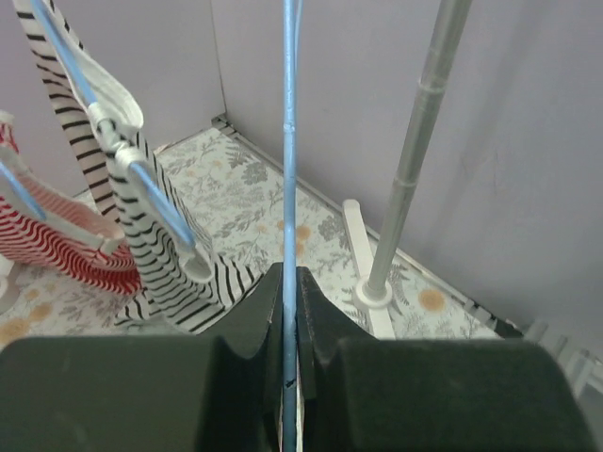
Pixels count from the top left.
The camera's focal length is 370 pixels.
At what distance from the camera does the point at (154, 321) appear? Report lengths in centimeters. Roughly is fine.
54 centimeters
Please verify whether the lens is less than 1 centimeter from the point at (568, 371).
no
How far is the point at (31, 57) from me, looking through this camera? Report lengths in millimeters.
536 millimeters
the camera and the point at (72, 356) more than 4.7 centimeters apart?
no
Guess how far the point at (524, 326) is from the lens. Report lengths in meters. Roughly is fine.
0.57 meters
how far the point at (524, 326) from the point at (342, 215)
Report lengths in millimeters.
340 millimeters
